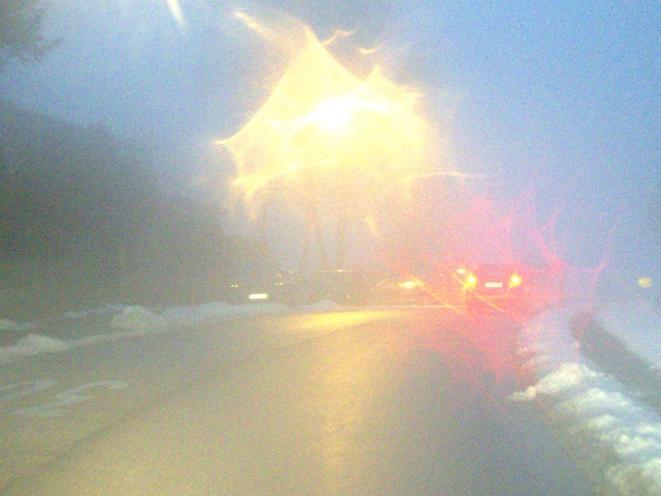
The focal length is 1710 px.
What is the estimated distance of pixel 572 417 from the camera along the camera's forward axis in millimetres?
13765

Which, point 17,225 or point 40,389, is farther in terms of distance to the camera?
point 17,225

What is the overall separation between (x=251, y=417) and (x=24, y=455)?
2934mm

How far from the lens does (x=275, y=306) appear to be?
165 ft

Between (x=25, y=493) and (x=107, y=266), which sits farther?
(x=107, y=266)

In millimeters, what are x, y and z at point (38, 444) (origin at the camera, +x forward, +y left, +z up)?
(12589, 2147, -1434)

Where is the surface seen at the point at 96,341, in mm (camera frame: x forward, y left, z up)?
(26911, 3686, -1456)

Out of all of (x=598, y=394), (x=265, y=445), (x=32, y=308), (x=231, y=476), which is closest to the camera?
(x=231, y=476)

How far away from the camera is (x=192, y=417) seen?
1439 centimetres

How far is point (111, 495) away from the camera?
1020cm

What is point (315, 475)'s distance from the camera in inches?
434

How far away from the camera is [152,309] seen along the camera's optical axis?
109 feet

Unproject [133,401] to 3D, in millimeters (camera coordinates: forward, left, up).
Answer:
(16010, 1843, -1426)

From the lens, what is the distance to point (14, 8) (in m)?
33.9

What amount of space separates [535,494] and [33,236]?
24666mm

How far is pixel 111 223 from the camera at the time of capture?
4654 cm

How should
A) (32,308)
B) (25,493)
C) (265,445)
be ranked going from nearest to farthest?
(25,493) → (265,445) → (32,308)

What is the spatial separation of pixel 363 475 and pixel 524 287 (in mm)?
38304

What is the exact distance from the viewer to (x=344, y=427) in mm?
13950

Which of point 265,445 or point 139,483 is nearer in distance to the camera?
point 139,483

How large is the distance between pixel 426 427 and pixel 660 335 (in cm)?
1104

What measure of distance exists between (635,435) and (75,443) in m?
4.14

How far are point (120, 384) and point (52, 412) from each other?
115 inches
